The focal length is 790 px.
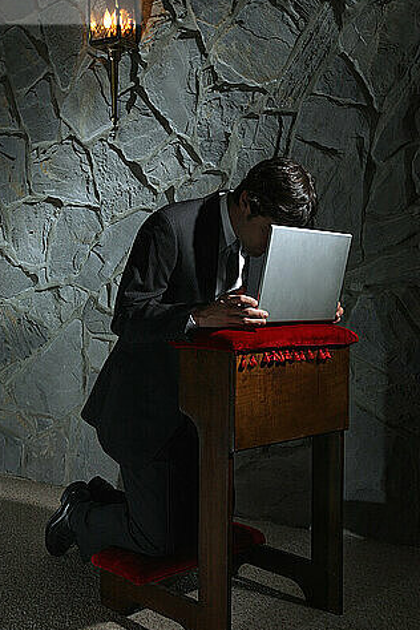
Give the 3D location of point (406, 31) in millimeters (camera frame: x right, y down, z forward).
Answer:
(607, -878, 2461)

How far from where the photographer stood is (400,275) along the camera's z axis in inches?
98.1

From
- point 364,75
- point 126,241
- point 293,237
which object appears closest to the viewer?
point 293,237

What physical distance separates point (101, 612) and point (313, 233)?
108cm

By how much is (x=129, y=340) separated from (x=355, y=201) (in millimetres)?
1078

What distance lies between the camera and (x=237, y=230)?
6.50 feet

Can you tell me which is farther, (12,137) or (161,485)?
(12,137)

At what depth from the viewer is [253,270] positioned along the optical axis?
207 cm

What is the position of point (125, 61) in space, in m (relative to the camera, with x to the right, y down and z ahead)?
(-0.32, -0.97, 3.04)

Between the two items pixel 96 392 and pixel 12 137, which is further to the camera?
pixel 12 137

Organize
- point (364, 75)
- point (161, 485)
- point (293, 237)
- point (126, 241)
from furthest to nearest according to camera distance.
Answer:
point (126, 241), point (364, 75), point (161, 485), point (293, 237)

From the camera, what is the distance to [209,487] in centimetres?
170

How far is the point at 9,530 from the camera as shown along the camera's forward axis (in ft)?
8.58

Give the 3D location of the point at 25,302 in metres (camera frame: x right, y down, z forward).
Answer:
(-0.77, -0.05, 3.30)

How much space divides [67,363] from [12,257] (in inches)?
20.9

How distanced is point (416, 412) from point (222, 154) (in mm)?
1121

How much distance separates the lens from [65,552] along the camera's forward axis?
7.71ft

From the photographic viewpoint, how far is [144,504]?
1.96 metres

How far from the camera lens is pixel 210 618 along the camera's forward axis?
5.63ft

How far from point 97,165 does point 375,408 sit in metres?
1.44

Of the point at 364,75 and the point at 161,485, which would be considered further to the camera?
the point at 364,75

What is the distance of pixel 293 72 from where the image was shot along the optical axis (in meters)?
2.67

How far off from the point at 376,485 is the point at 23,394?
1.55m
